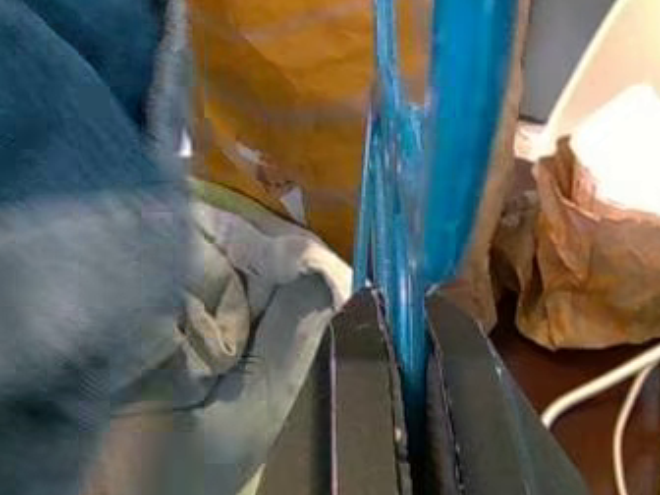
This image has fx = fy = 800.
Q: how far is it the surface at (x=340, y=77) to the surface at (x=270, y=77)
Answer in mm.
A: 35 millimetres.
Q: Of the surface at (x=391, y=440) and the surface at (x=270, y=77), which lies nearer to the camera?
A: The surface at (x=391, y=440).
Q: How far is the surface at (x=226, y=99) away from the surface at (x=264, y=382), in mm?
A: 148 millimetres.
Q: depth of the surface at (x=219, y=134)
Answer in mm.
A: 449 millimetres.
Q: What's the z-distance of the surface at (x=264, y=382) from the camera, in mm?
A: 393 millimetres.
Q: Can you estimate how far the surface at (x=391, y=440) is from the surface at (x=232, y=238), in mm?
A: 391 millimetres.
